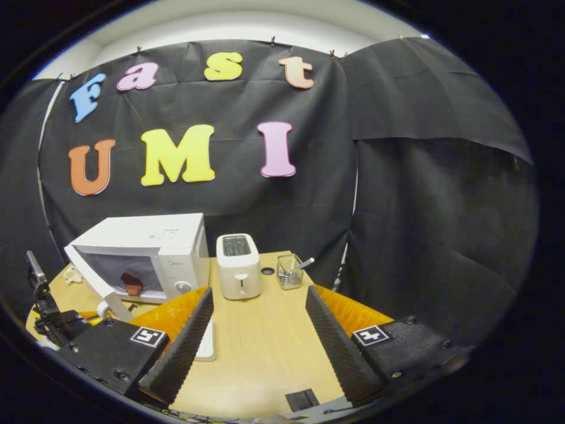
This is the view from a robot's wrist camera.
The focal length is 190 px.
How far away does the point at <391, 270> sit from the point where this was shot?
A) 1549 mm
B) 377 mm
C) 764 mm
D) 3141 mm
C
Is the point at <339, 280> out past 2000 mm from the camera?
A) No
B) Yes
A
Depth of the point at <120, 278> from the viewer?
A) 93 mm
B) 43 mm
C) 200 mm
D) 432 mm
D
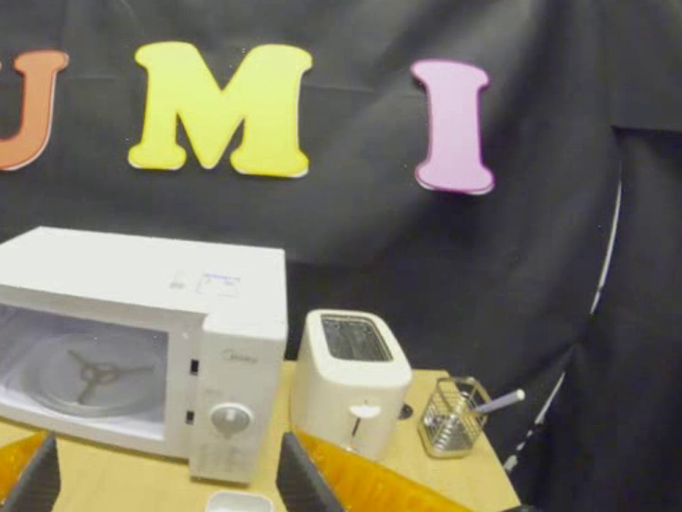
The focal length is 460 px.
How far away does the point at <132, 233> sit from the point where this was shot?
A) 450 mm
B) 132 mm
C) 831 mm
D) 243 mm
C
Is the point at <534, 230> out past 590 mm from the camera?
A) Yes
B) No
A
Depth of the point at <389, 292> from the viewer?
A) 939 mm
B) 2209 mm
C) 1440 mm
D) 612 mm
A
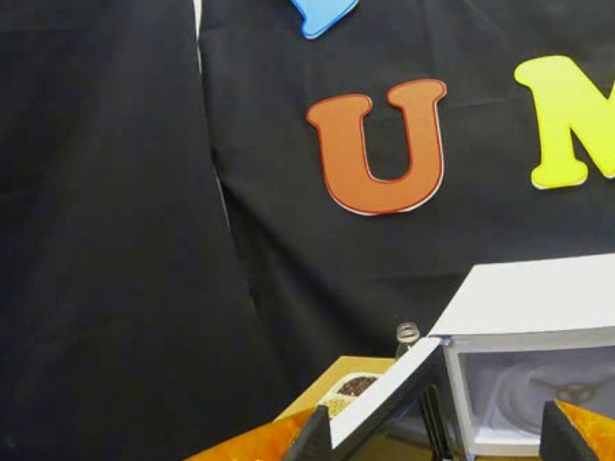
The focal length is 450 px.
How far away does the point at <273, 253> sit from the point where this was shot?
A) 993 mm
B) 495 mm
A
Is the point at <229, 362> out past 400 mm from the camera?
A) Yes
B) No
A
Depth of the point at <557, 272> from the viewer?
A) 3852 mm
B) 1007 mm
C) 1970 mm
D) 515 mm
D
